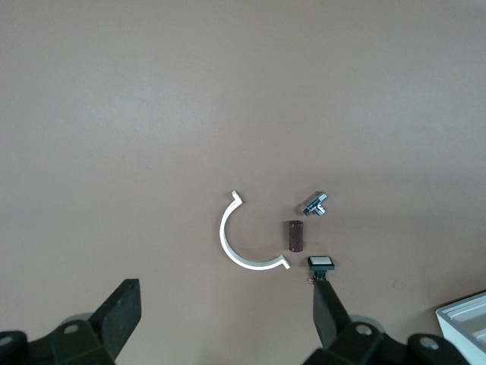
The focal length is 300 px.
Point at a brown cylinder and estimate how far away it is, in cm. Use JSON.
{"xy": [296, 226], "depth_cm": 60.2}
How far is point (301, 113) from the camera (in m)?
0.590
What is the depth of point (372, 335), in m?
0.100
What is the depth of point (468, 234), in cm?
63.0
